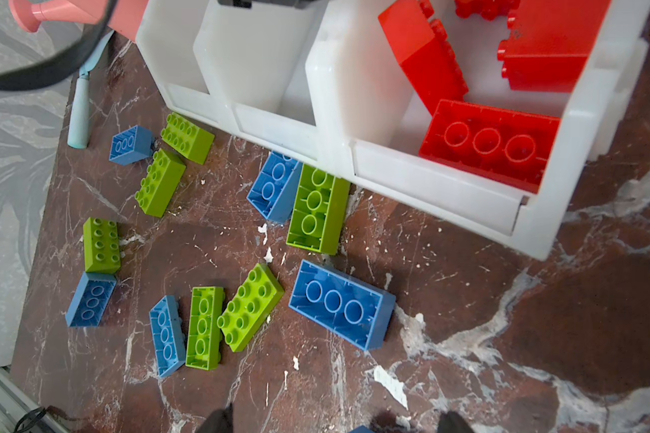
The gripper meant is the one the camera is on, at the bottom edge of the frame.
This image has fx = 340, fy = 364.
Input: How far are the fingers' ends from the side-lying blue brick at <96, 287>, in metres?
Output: ~0.420 m.
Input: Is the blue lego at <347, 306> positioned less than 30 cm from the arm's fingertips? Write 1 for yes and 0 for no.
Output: 1
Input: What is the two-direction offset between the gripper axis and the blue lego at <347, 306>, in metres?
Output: Right: 0.013 m / down: 0.043 m.
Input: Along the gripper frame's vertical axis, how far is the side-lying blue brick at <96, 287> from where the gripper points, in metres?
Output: Down: 0.152 m.
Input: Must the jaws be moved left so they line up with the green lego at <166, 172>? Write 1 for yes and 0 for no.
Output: 1
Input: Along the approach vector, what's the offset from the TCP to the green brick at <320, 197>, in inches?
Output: ~6.4 in.
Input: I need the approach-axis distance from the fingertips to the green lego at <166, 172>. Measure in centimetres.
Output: ~29.2 cm.
